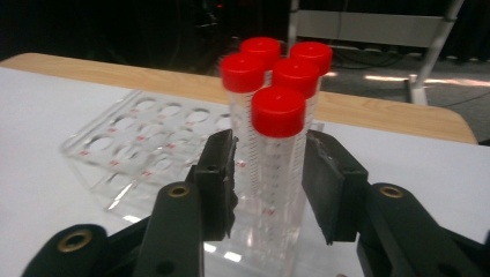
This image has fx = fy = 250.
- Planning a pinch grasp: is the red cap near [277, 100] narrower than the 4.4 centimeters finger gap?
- yes
